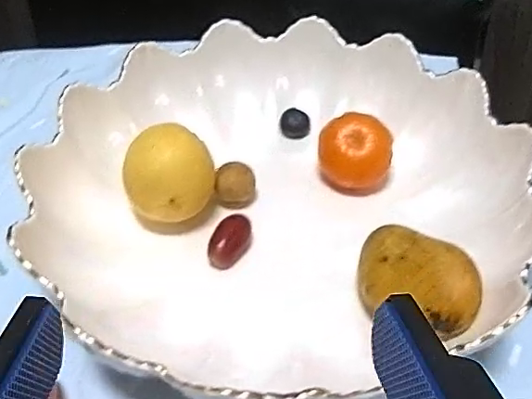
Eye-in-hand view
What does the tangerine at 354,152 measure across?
~4.5 centimetres
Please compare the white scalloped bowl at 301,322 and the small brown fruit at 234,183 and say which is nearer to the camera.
the white scalloped bowl
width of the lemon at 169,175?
~5.2 centimetres
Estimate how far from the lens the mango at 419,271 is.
~24.9 centimetres
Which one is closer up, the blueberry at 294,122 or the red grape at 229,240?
the red grape
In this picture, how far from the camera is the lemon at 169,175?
~30.9 centimetres
